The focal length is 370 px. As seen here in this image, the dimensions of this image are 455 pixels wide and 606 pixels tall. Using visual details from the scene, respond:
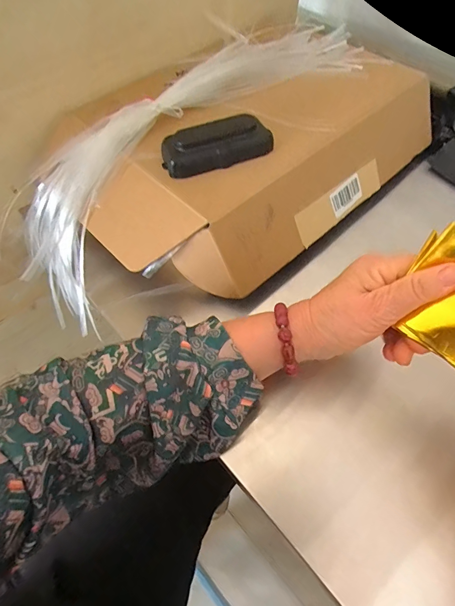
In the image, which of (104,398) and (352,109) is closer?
(104,398)

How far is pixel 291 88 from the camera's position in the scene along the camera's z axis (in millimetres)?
437

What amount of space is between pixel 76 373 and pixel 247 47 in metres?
0.42

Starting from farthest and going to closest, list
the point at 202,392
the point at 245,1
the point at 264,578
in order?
the point at 264,578
the point at 245,1
the point at 202,392

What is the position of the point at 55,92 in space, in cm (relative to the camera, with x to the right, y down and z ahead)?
(-19.7, -24.2, 41.9)

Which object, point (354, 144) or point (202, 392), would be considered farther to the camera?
point (354, 144)

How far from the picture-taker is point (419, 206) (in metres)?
0.50

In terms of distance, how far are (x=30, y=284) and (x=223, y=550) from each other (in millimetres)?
787

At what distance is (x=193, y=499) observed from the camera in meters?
0.49

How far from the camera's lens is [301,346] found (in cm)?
28.0

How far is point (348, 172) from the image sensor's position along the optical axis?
1.318 ft

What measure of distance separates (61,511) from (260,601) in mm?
833

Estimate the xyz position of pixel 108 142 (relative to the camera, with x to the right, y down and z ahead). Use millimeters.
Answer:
(-119, -160, 364)

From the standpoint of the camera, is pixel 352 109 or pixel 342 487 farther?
pixel 342 487

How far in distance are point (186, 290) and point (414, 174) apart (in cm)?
35.2

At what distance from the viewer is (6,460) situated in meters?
0.22

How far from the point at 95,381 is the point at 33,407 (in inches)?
1.74

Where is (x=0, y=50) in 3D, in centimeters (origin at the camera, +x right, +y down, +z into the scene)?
(-21.6, -24.0, 34.7)

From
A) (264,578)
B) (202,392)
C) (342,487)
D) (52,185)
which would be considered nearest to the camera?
(202,392)

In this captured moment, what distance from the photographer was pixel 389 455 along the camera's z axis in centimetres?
58.9

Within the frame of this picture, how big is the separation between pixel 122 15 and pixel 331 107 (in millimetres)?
263

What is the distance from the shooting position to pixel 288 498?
2.207 ft

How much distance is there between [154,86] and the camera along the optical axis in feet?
1.48
